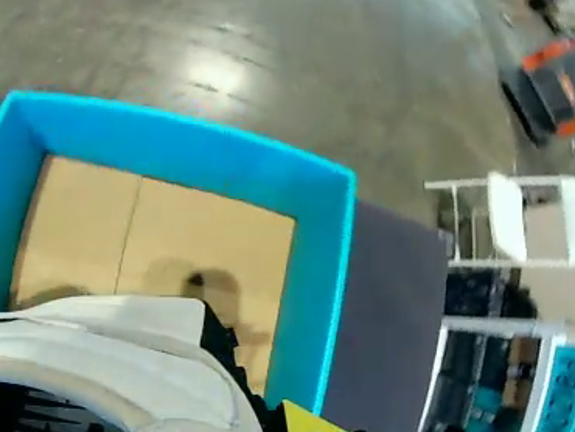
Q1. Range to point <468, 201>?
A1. 1.818 meters

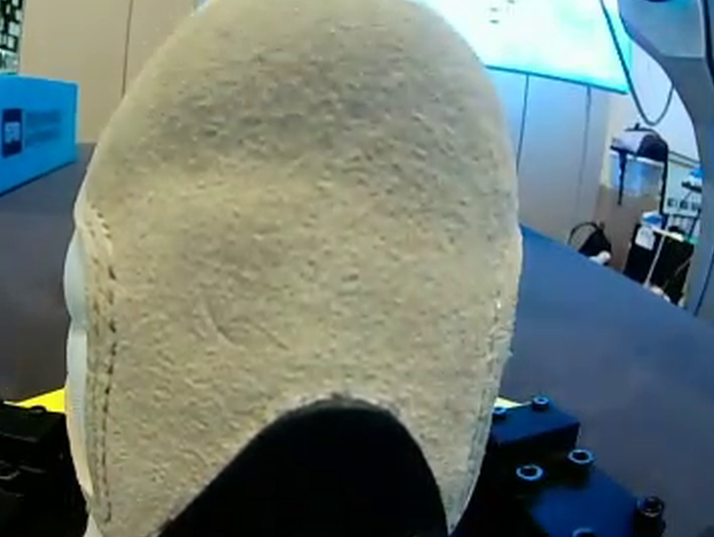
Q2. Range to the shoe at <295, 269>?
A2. 0.049 meters

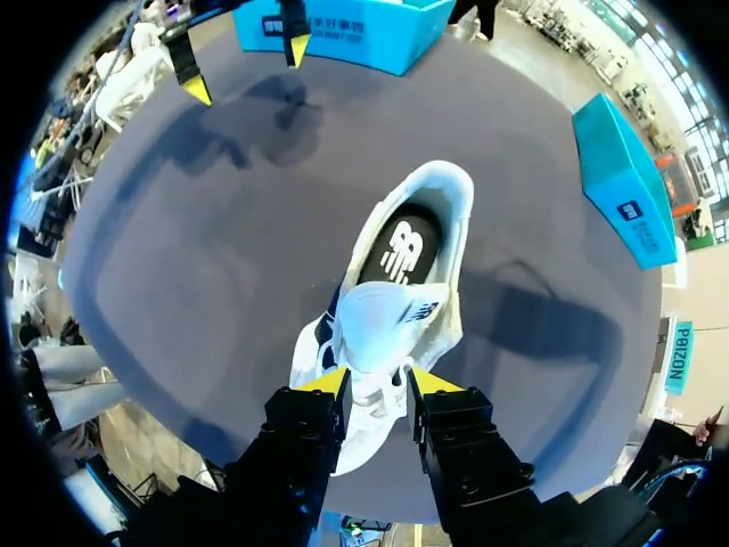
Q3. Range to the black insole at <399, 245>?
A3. 0.206 meters

